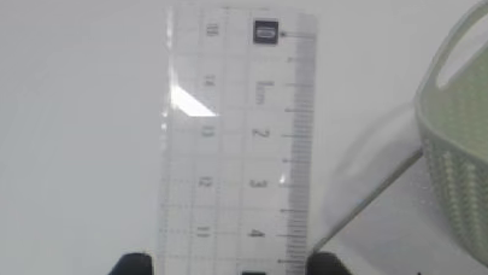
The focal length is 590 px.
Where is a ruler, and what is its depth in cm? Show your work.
Location: (231, 256)
Opposite edges: (159, 225), (306, 233)
Size in the image = √((306 - 159)² + (233 - 225)²) = 147 px
Physical size ≈ 3.0 cm
Depth = focal length × physical size / size in the image = 590 × 3.0 / 147 = 12.0 cm
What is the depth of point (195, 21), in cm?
11.6
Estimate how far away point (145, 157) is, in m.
0.44
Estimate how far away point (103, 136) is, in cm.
46.9
